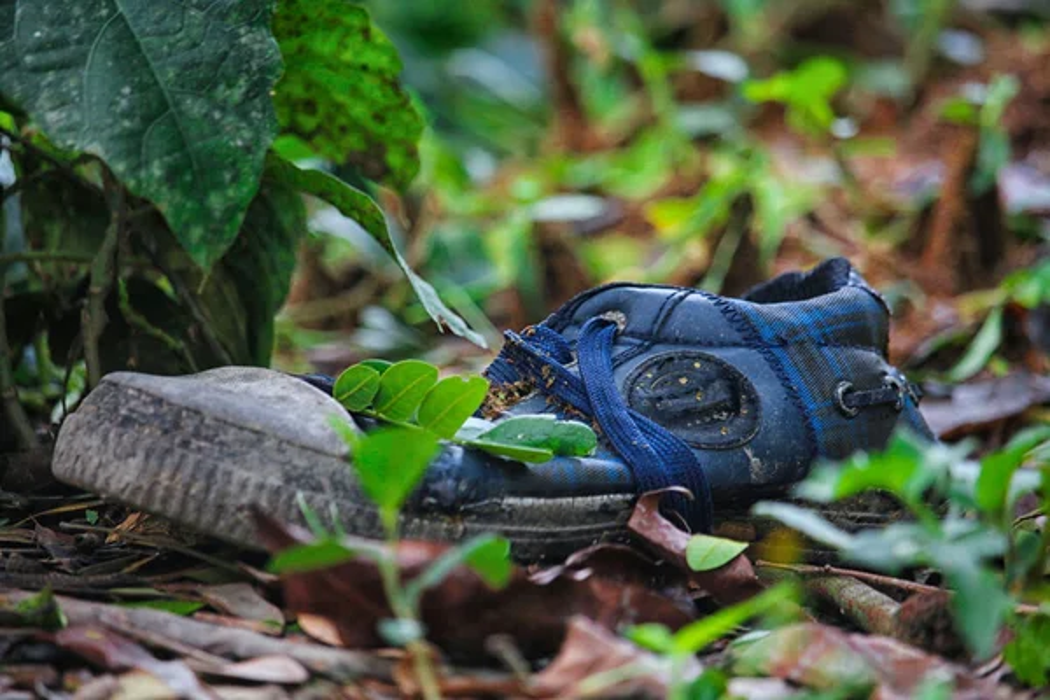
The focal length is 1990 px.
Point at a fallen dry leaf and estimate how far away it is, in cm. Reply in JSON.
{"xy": [475, 601], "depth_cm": 54.2}
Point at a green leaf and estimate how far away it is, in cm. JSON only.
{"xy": [375, 228], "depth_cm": 68.6}
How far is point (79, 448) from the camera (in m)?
0.589
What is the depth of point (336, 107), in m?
0.733
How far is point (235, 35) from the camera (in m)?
0.627
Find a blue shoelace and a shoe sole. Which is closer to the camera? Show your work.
Blue shoelace: pixel (608, 410), depth ≈ 64.3 cm
Shoe sole: pixel (291, 469), depth ≈ 58.4 cm
Comparison: 58.4 < 64.3
Answer: shoe sole
